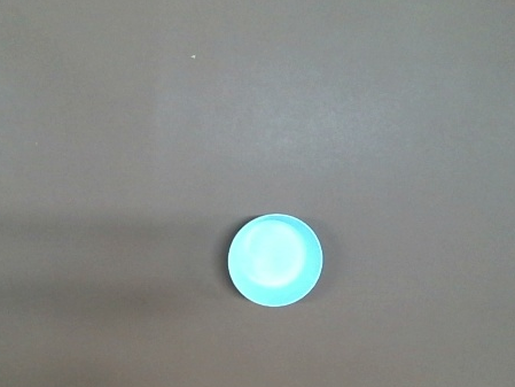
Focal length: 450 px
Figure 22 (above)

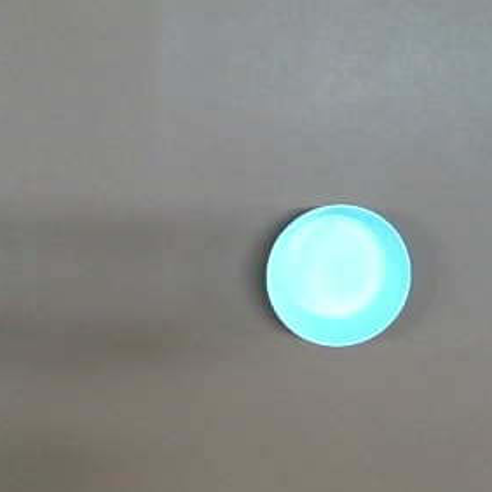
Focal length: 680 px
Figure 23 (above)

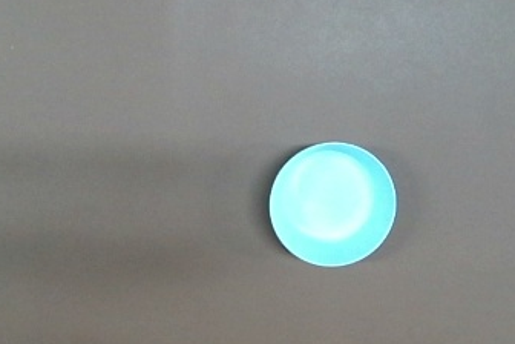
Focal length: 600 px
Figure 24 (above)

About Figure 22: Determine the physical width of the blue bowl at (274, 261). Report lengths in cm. 12.3 centimeters.
